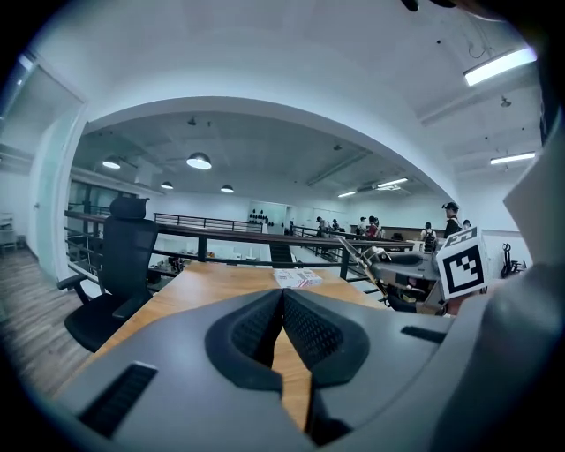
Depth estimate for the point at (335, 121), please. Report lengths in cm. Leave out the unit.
129
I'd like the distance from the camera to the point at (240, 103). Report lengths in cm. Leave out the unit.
111
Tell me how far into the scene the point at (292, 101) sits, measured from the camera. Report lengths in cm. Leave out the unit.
116
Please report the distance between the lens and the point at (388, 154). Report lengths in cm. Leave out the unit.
166
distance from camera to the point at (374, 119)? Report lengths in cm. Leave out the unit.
146
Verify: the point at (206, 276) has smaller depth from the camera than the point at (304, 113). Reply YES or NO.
YES
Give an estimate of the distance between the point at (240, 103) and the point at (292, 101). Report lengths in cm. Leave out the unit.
57
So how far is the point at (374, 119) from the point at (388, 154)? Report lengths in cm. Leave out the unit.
58
